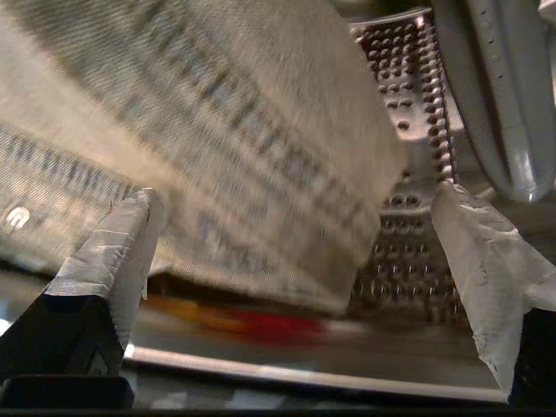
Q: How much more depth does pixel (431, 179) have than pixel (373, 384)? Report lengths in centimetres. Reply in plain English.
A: Subtracting the depth of pixel (373, 384) from that of pixel (431, 179) gives 12.9 cm.
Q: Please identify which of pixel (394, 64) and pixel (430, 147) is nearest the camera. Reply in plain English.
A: For pixel (394, 64) versus pixel (430, 147), closer to the camera is pixel (430, 147).
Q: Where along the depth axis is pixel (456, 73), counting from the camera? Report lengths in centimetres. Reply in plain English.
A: In this image, the depth of pixel (456, 73) is roughly 29.0 cm.
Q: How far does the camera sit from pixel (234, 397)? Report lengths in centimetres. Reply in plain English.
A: Pixel (234, 397) appears at a camera distance of 14.7 cm.
